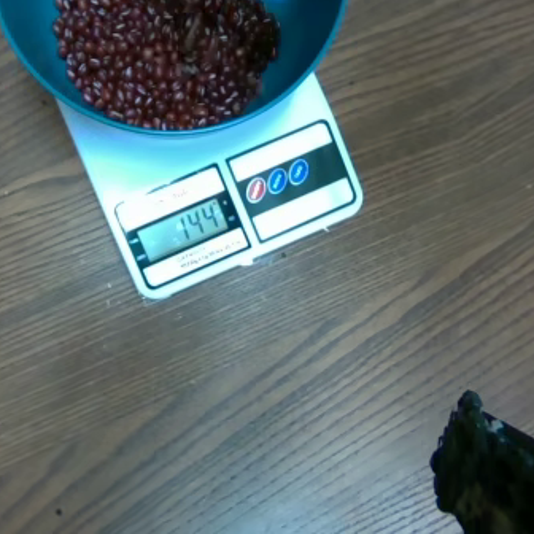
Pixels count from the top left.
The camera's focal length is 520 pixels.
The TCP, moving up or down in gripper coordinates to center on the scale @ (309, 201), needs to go 4.2 centimetres down.
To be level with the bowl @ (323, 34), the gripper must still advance 20.5 centimetres.
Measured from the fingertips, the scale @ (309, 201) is 24.4 centimetres away.
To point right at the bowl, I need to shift 5.8 centimetres to the right and 5.6 centimetres up.
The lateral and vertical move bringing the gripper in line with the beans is 2.6 centimetres to the left and 4.7 centimetres up.
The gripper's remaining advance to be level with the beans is 22.6 centimetres.
